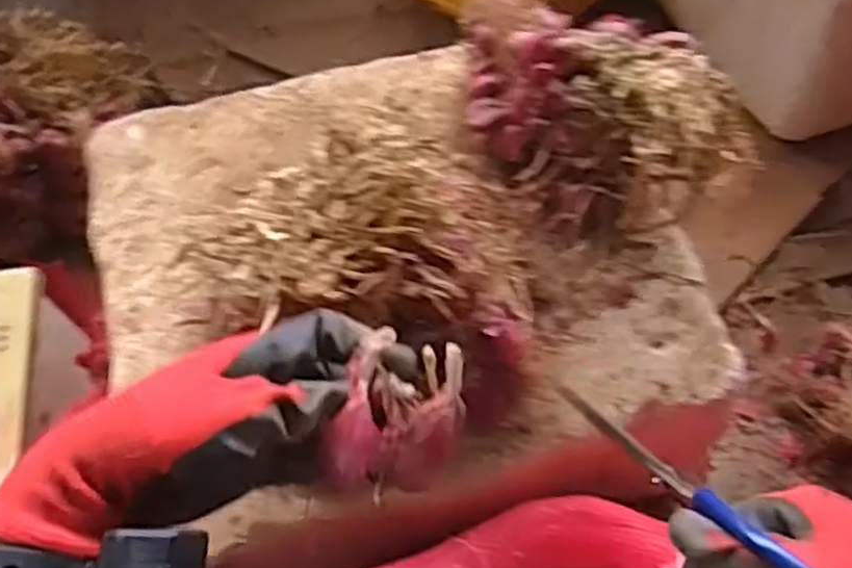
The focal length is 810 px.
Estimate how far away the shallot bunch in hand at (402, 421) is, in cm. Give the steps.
Edge pixels: (379, 328), (378, 495)
Real size ~ 7.7 cm
Size in pixels = sqrt((379 - 378)**2 + (495 - 328)**2) = 167 px
Depth = focal length * real size / size in pixels = 810 * 7.7 / 167 = 37.3 cm
